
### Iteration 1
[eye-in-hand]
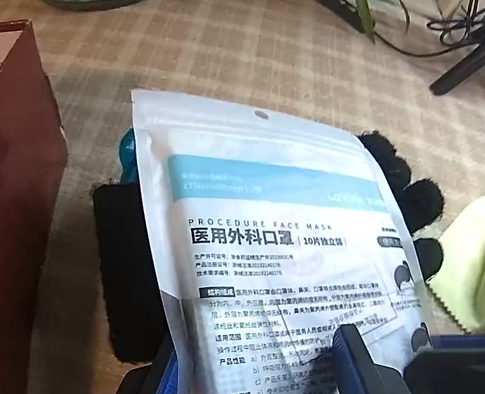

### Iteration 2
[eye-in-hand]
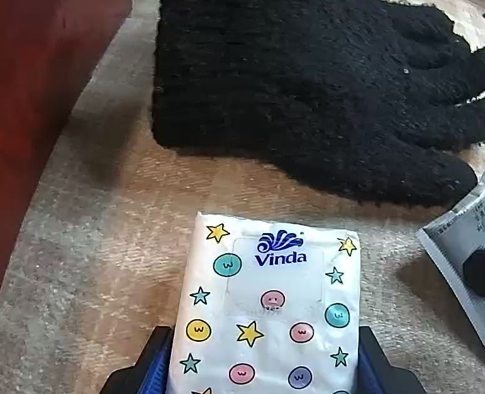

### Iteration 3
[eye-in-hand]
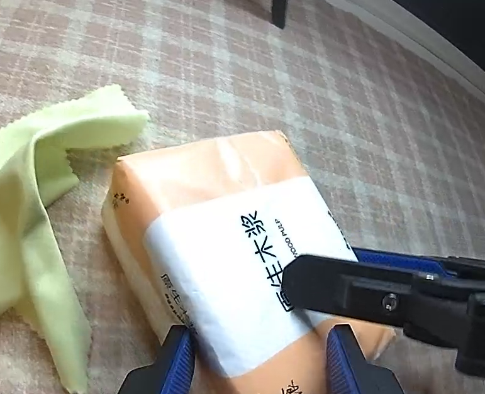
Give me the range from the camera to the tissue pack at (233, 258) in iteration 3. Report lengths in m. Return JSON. {"answer_m": 0.125}
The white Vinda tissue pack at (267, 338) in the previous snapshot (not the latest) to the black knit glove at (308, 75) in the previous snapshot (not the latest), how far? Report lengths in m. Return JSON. {"answer_m": 0.100}
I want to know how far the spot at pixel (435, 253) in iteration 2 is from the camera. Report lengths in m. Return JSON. {"answer_m": 0.136}
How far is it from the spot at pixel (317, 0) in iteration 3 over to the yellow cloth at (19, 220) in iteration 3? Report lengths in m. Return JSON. {"answer_m": 0.366}
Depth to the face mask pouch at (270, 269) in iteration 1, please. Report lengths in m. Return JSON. {"answer_m": 0.124}
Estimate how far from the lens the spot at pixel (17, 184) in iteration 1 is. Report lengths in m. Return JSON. {"answer_m": 0.153}
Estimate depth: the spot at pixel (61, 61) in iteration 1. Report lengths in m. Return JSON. {"answer_m": 0.270}
